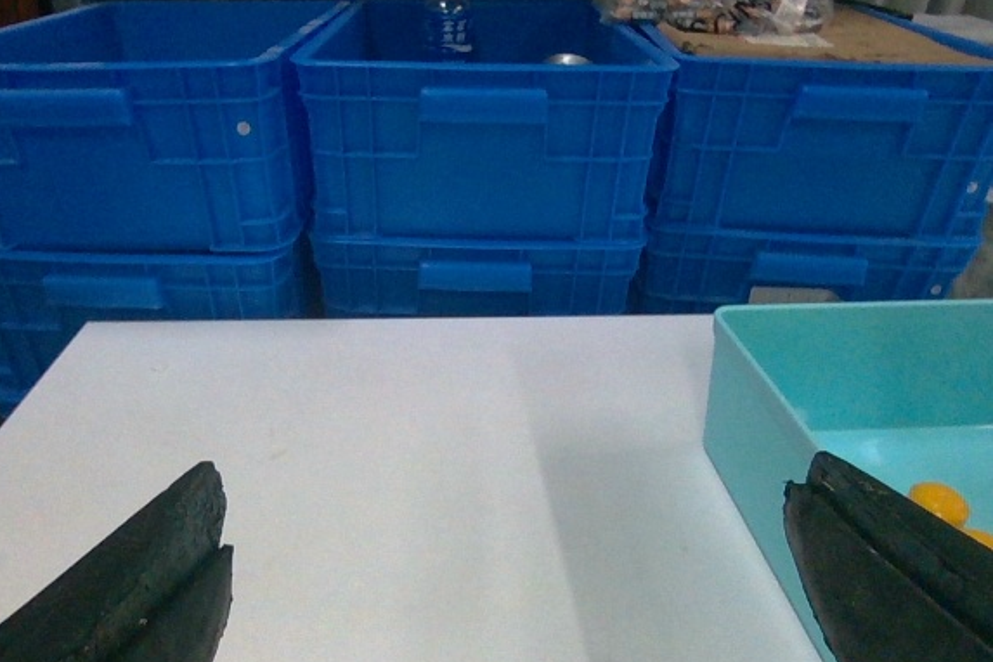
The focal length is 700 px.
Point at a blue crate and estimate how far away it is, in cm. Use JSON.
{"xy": [513, 148], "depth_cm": 58.4}
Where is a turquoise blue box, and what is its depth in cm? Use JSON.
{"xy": [879, 383], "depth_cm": 46.1}
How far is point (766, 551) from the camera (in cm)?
38.4
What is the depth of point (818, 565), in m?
0.10
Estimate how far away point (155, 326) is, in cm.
59.7
